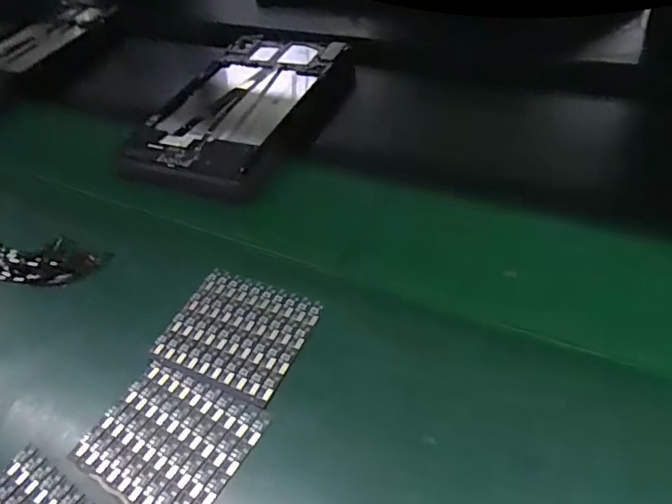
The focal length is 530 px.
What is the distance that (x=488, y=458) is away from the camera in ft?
0.953

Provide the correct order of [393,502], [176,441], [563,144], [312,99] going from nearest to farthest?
1. [393,502]
2. [176,441]
3. [312,99]
4. [563,144]

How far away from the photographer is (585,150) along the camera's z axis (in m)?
0.712

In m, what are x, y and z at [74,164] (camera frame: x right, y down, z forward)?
(-0.276, -0.092, 0.565)

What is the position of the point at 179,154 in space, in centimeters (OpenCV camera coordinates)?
(-14.7, -9.2, 50.0)

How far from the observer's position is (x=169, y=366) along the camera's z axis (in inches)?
14.30

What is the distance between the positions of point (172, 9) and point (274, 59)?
0.979 ft

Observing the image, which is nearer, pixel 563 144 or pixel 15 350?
pixel 15 350

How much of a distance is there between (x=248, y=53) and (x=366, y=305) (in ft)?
1.346

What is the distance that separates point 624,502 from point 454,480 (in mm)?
89

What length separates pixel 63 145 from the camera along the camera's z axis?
0.567 m

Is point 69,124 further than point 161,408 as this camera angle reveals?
Yes

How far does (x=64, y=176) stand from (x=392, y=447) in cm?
44.4

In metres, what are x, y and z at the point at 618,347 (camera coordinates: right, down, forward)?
(0.174, 0.059, 0.317)

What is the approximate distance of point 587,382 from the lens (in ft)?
1.008

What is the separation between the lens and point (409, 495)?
0.927ft

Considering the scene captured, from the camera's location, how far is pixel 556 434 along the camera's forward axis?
294 mm

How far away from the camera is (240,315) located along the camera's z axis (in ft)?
1.254

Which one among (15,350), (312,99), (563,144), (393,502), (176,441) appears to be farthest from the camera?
(563,144)

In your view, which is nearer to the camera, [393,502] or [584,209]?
[393,502]

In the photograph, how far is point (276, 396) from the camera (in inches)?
13.15

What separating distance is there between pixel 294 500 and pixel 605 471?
17.0 cm

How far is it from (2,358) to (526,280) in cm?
43.6
